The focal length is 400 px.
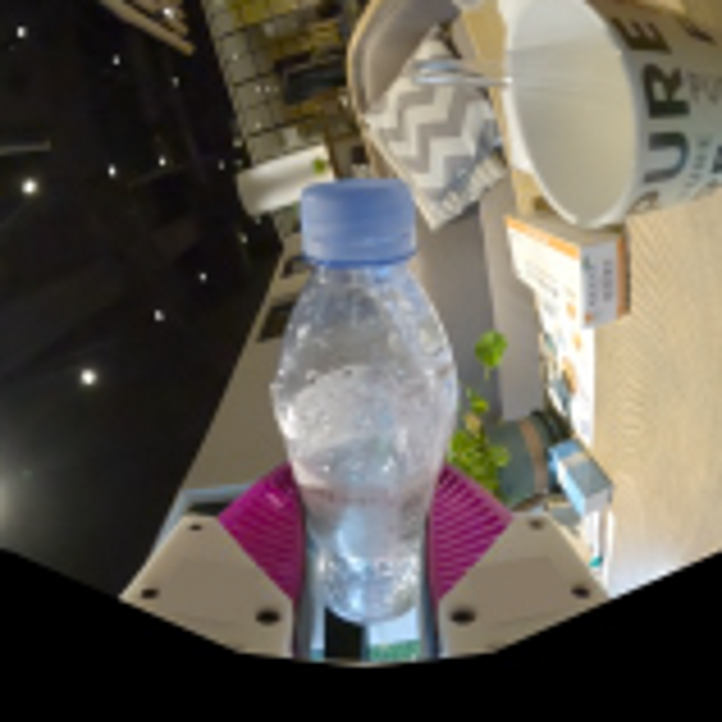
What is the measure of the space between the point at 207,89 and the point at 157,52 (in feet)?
3.85

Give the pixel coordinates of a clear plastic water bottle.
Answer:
(358, 390)

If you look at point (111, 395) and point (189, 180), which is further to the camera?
point (189, 180)

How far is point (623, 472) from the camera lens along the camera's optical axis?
35.7 cm

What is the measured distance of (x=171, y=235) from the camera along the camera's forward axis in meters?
3.99

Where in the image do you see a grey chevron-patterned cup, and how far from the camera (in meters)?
(436, 107), 0.928 meters

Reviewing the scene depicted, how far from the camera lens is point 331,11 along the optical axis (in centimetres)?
410.1

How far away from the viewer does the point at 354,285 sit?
0.299ft

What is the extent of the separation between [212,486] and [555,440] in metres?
2.15

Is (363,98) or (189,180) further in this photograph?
(189,180)

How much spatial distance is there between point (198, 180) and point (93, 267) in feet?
8.30

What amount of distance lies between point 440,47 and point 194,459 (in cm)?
290.7

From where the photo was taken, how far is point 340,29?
13.857 feet

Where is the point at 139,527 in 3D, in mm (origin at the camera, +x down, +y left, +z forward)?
(1094, 1365, 2044)

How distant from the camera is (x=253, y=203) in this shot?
4.93 metres

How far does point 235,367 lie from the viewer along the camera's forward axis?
3607mm

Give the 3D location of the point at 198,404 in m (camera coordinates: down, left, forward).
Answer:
(0.409, 1.401, 3.265)

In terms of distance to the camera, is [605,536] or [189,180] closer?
[605,536]

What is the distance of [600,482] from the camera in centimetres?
40.4

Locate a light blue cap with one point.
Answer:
(363, 226)
